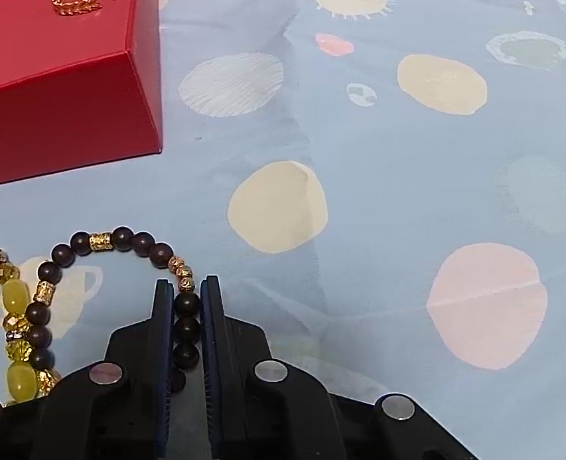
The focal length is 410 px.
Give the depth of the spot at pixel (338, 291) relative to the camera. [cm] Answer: Looks like 12.8 centimetres.
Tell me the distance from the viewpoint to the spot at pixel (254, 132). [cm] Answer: Depth: 15.7 centimetres.
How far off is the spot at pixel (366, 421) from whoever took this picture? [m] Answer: Around 0.074 metres.
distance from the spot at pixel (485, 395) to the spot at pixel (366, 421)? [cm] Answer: The distance is about 6.2 centimetres.
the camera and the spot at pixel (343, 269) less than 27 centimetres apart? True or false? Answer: true
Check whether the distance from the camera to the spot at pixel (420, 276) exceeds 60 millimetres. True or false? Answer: true
